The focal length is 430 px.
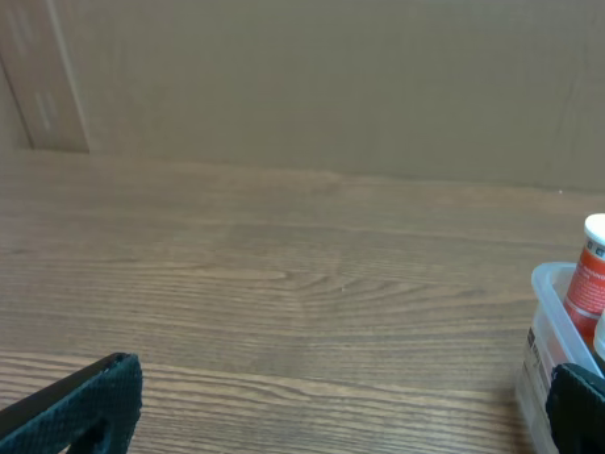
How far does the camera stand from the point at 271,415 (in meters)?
0.275

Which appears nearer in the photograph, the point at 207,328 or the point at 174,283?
the point at 207,328

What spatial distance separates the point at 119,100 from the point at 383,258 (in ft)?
1.443

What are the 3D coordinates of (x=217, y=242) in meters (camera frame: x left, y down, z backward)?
(0.086, 0.016, -0.452)

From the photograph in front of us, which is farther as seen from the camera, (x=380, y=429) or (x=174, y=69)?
(x=174, y=69)

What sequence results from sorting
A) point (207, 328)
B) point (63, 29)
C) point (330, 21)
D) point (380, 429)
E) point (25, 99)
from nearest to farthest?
point (380, 429) < point (207, 328) < point (330, 21) < point (63, 29) < point (25, 99)

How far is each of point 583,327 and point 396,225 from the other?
27.4 centimetres

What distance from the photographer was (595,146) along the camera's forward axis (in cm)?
53.4

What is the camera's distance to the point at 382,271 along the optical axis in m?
0.407

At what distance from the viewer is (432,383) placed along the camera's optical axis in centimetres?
29.2

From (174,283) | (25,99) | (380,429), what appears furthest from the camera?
(25,99)

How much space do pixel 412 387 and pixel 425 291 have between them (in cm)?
11.1

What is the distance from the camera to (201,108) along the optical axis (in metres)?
0.602

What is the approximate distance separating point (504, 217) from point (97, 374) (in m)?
0.504

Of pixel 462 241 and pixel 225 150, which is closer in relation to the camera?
pixel 462 241

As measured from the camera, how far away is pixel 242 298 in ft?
1.231

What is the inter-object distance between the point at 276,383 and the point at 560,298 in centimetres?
19.1

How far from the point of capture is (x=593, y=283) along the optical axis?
0.687 feet

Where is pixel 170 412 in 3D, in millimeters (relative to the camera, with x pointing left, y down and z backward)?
(83, 118, -279)

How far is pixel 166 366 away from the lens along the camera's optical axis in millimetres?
312

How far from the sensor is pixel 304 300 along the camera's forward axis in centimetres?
37.2

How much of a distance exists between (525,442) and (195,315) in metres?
0.256

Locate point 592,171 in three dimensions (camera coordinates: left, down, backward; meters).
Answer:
(-0.401, -0.077, -0.552)
